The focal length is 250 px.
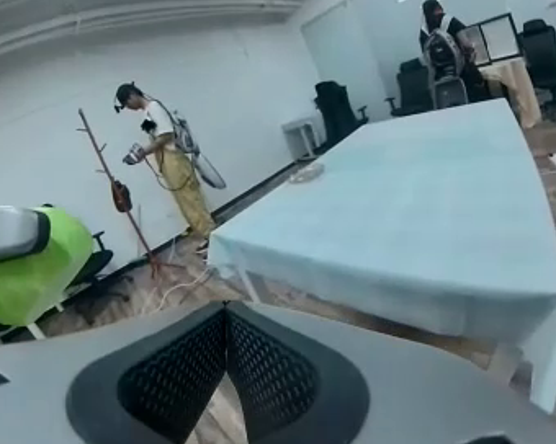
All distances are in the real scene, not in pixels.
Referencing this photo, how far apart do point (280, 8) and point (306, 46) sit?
0.916m

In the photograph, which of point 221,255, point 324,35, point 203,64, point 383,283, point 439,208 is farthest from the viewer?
point 324,35

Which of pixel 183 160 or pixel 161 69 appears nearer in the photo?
pixel 183 160

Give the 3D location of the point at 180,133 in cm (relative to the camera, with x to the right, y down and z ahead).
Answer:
(-80.3, -73.3, 184.8)

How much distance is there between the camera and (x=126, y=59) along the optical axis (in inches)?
88.71

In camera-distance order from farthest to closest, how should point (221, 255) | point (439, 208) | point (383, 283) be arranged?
point (221, 255), point (439, 208), point (383, 283)

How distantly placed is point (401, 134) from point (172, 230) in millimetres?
2716

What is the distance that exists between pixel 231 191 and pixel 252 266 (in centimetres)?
282.2

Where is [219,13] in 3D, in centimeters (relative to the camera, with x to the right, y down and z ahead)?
(-73.5, -295.2, 267.3)

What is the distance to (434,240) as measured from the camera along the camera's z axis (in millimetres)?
411

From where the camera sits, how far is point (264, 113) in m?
3.664

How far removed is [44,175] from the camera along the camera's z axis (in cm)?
188.9

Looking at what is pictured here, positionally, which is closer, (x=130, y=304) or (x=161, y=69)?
(x=130, y=304)

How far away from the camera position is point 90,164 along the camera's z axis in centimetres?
219.9

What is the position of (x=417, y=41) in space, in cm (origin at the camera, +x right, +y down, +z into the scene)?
(221.3, -254.4, 291.3)

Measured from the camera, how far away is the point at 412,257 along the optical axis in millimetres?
404

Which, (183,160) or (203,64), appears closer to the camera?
(183,160)

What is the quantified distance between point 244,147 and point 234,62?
1371mm

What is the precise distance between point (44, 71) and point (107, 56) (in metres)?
0.780

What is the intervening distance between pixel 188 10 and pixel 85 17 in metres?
1.356

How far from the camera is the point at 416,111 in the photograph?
3.026 m

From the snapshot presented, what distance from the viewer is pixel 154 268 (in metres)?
2.245

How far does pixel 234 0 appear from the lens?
257.3cm
